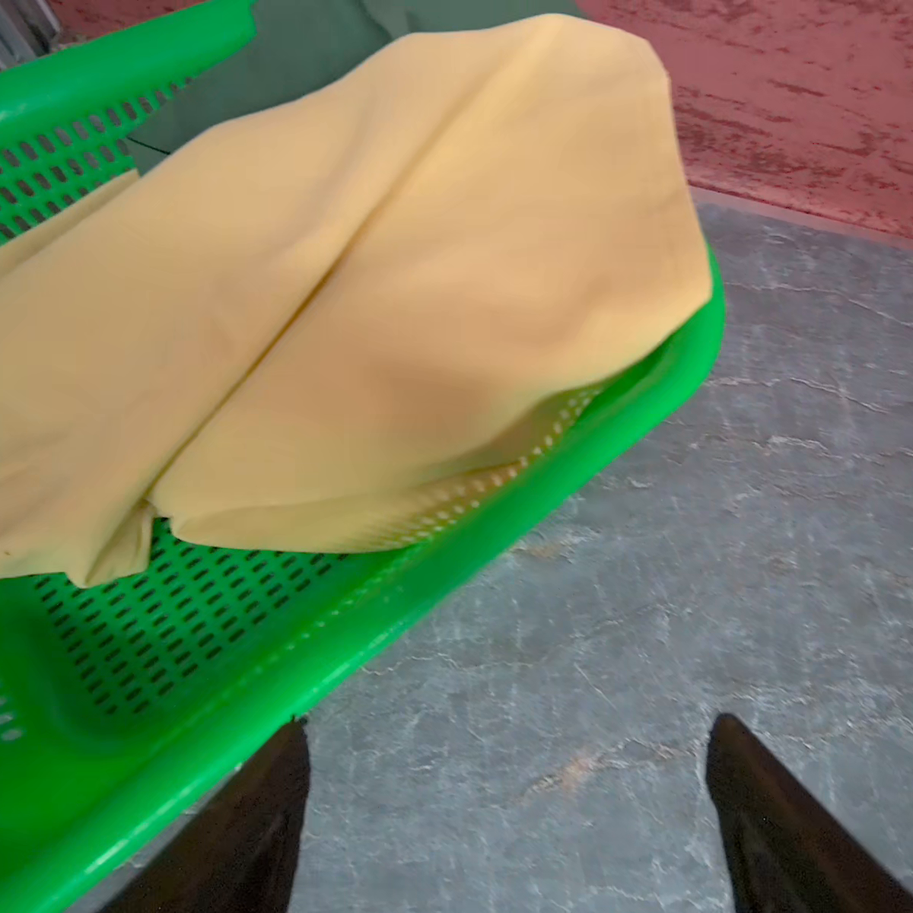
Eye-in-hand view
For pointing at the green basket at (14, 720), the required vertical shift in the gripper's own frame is down.
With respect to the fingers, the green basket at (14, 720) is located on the left.
